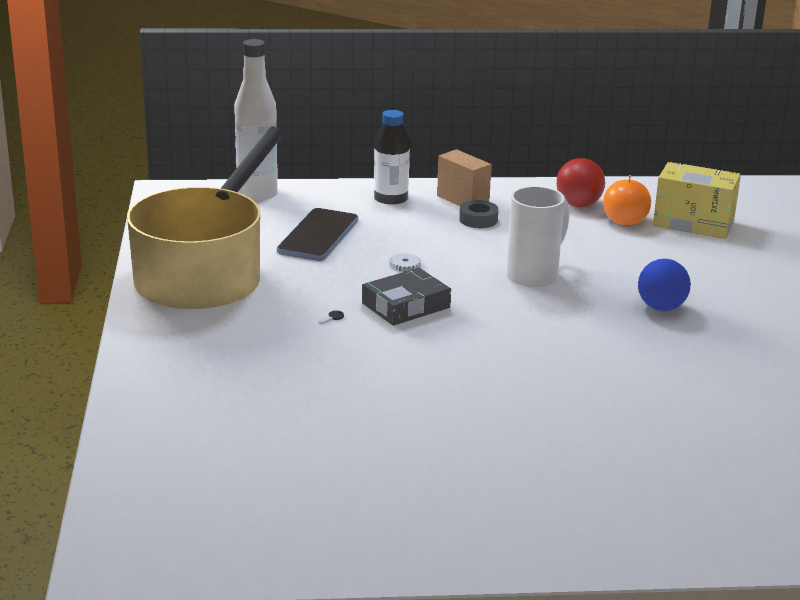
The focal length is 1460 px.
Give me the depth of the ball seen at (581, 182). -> 2.11 metres or so.
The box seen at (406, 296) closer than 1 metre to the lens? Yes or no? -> no
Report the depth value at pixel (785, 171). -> I'd say 2.63 metres.
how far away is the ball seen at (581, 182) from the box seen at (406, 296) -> My estimate is 0.41 metres.
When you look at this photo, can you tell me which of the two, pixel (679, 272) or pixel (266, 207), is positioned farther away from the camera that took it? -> Pixel (266, 207) is farther.
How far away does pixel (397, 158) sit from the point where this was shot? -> Somewhere near 2.12 metres.
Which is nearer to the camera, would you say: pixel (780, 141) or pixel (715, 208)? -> Looks like pixel (715, 208).
